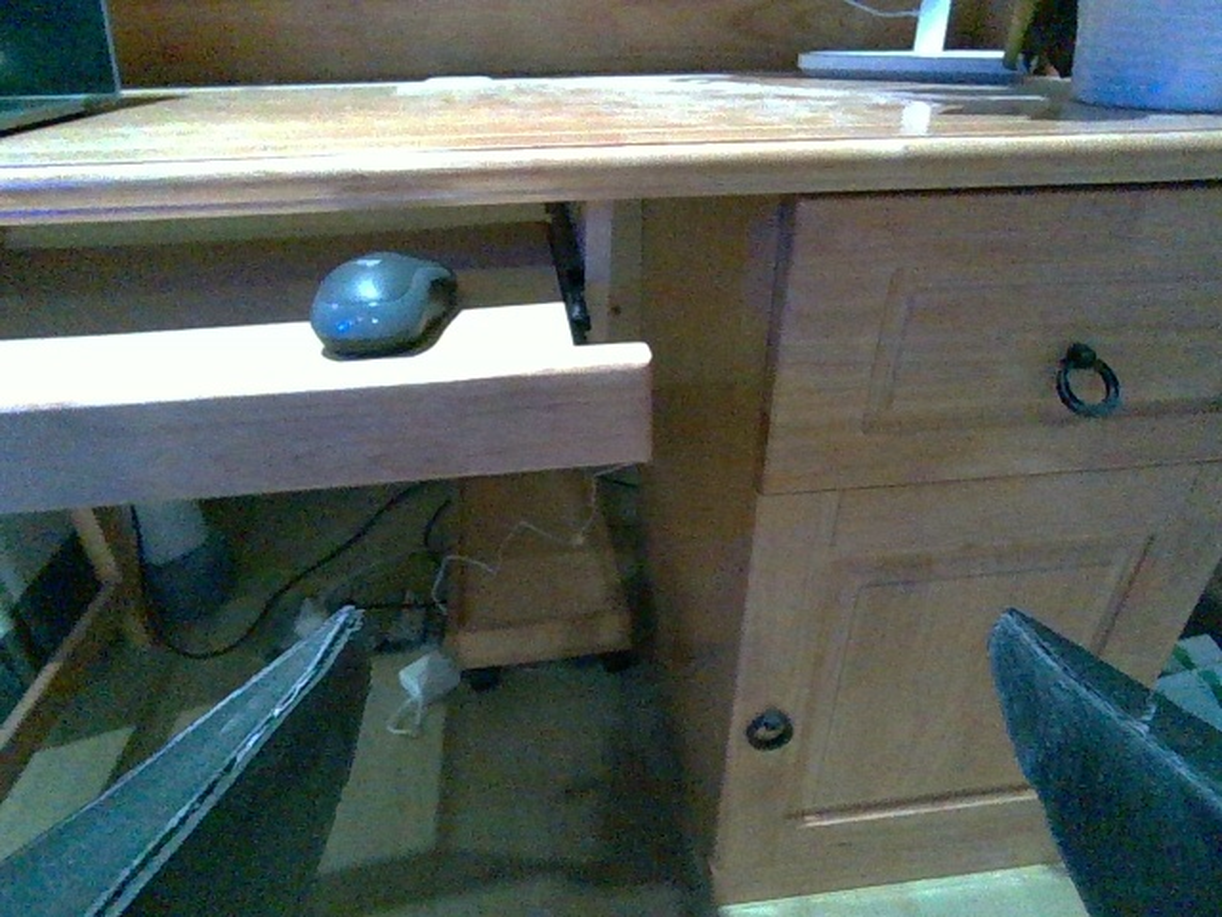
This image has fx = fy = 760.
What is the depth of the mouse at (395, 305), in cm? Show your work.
Actual span: about 6.2 cm
Edges: (312, 305), (451, 305)
Span in the image = 451 - 312 = 139 px
Distance from the camera = focal length * actual span / span in the image = 760 * 6.2 / 139 = 33.9 cm
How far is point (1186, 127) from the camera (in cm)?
44.7
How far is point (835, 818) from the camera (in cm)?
73.9
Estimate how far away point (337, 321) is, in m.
0.32
